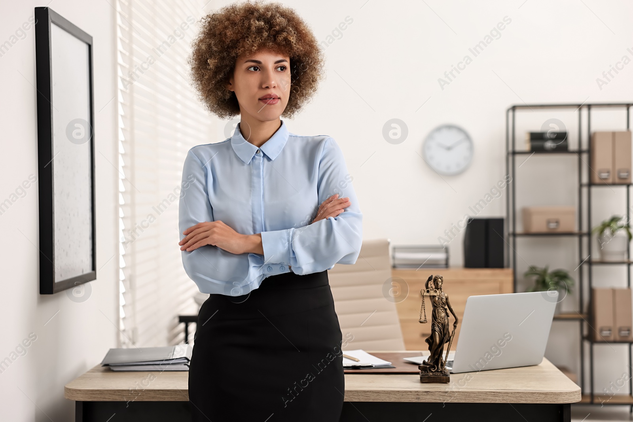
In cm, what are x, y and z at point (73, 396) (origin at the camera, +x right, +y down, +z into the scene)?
(-68, 52, 150)

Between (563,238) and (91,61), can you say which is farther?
(563,238)

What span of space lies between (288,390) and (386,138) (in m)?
2.80

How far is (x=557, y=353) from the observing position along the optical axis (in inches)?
153

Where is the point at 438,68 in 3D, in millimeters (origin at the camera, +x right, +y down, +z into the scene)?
(867, -1018, 3848)

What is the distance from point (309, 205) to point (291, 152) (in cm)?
15

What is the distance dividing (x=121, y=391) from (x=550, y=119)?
341 cm

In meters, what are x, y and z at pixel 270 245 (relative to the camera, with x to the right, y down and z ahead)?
(-0.11, 0.08, 1.28)

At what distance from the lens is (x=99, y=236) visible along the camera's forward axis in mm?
1968

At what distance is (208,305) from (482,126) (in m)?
3.02

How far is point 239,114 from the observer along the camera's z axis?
1.63m

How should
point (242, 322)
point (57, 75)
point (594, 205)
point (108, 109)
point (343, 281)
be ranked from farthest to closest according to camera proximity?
point (594, 205) → point (343, 281) → point (108, 109) → point (57, 75) → point (242, 322)

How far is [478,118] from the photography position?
387 cm

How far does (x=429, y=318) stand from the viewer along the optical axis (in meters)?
3.29

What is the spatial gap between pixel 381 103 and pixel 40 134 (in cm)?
270

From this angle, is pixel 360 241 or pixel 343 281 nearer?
pixel 360 241

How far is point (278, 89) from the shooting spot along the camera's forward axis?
1.37m

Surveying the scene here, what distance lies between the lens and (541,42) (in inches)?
151

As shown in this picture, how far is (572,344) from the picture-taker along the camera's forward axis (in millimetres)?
3873

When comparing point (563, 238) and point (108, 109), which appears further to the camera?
point (563, 238)

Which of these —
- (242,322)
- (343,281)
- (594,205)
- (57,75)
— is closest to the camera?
(242,322)

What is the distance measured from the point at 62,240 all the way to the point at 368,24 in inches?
114

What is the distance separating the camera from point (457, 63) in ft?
12.6
